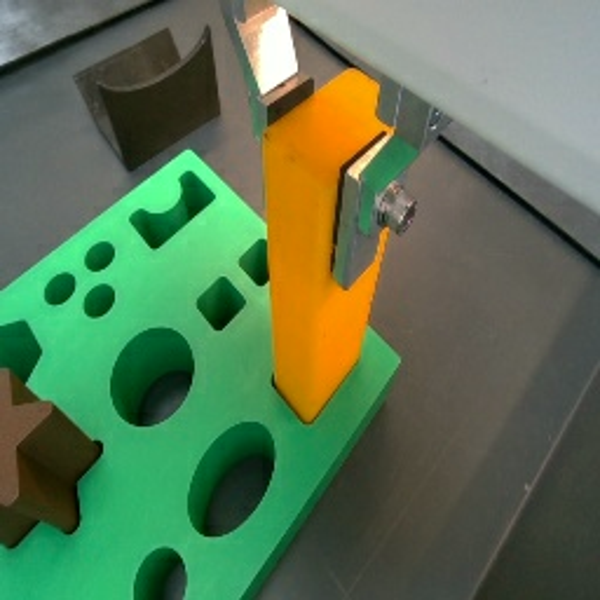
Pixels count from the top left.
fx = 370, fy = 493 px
Q: In this picture, how far from the camera is the dark fixture at pixel (146,99) in inches?
A: 14.2 inches
Q: What depth does the camera see the green board at pixel (317,460) at in inches?
A: 8.4 inches
Q: The point at (333,476) — depth in inches?
A: 10.1 inches
Q: Could you estimate how far the point at (549,284) is from the camera in inches?
A: 13.1 inches
Q: How far is the point at (183,418) from me, looking through this camera in inches?
A: 8.7 inches
Q: What's the camera's distance to the point at (212,547) in inches?
A: 7.6 inches
